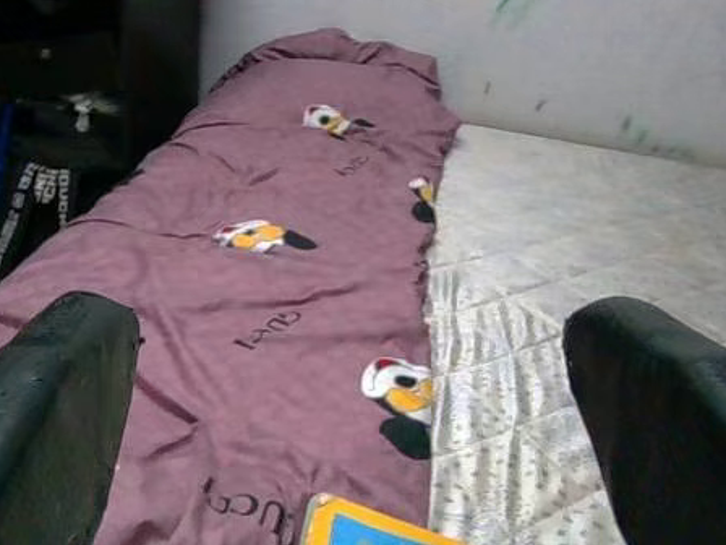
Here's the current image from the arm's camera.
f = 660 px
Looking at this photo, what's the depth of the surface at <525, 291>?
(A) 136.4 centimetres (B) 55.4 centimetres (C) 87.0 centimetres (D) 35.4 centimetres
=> C
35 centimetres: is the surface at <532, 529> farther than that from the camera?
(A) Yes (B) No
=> A
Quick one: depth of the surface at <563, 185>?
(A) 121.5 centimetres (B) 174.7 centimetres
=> A
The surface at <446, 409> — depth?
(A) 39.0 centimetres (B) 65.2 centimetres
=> B
